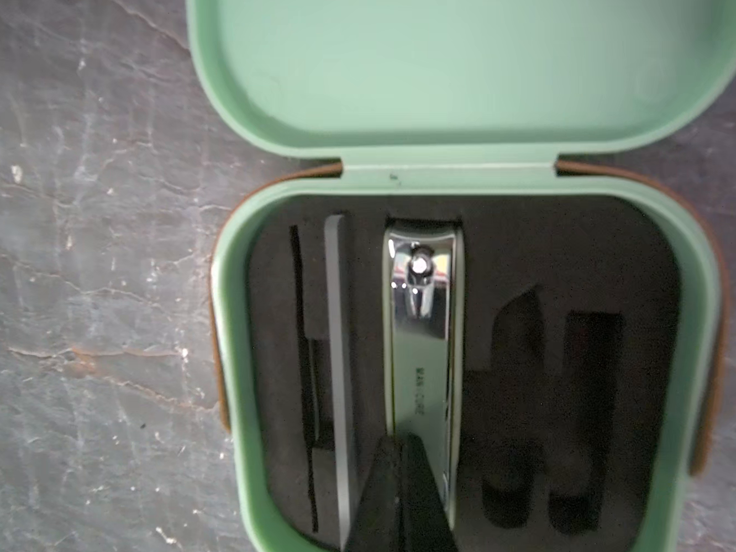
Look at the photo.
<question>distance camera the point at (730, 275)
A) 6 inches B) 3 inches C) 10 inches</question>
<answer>B) 3 inches</answer>
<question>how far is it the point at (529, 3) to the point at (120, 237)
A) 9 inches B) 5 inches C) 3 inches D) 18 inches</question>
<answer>B) 5 inches</answer>
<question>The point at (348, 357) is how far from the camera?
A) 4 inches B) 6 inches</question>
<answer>A) 4 inches</answer>
